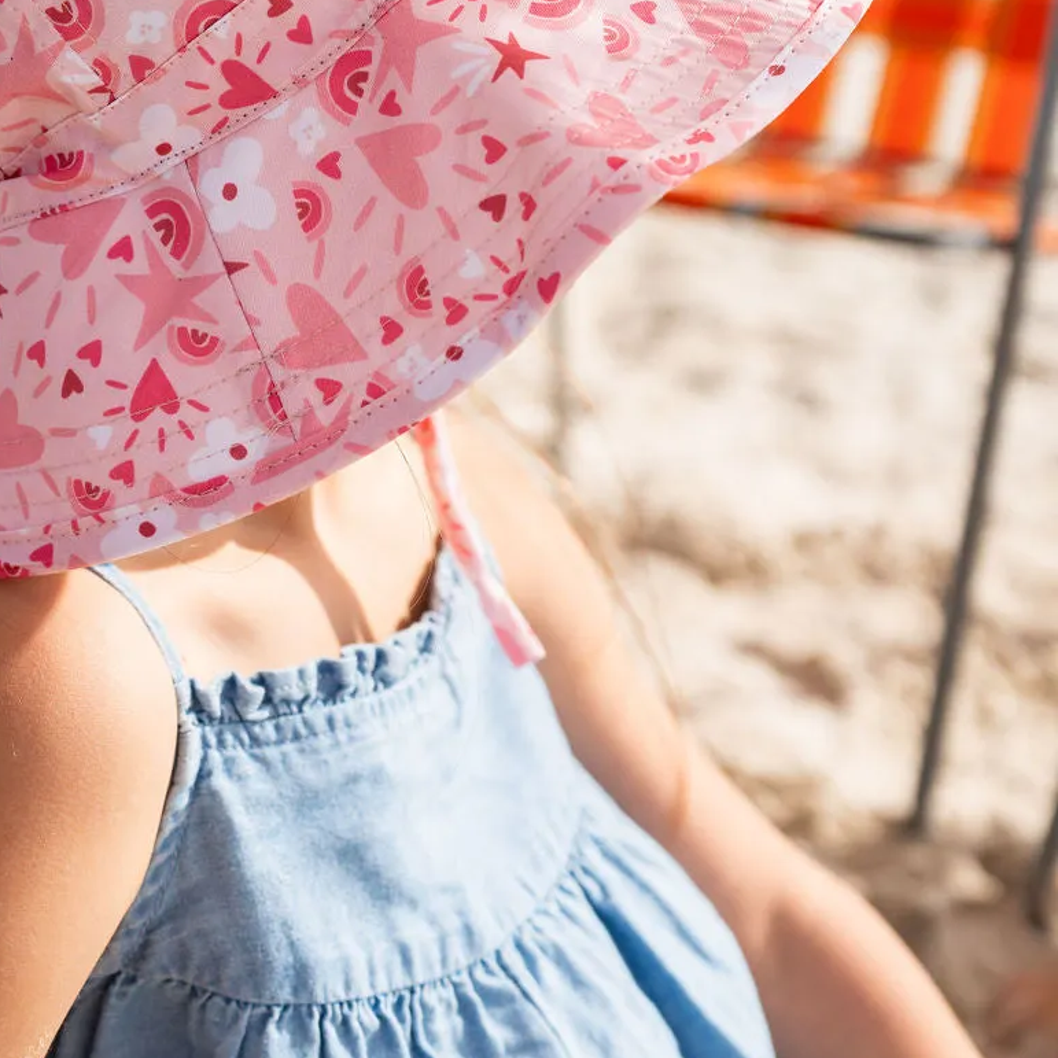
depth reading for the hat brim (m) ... 0.63
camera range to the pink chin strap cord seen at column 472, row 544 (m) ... 0.75
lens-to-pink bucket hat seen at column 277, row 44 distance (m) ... 0.62
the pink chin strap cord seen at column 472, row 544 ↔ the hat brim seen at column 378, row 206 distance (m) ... 0.16
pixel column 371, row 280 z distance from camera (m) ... 0.62
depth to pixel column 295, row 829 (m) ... 0.66
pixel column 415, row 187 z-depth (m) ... 0.63
